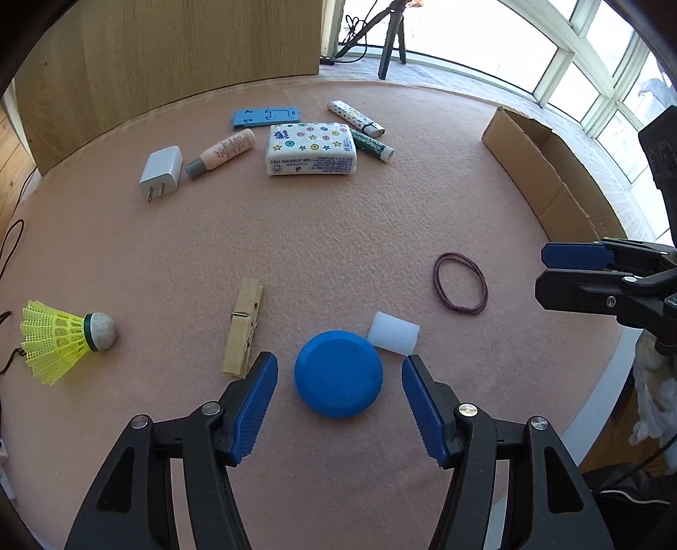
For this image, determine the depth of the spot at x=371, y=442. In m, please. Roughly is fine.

0.13 m

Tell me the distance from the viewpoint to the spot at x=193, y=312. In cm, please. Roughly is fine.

15 cm

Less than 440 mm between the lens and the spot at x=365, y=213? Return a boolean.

true

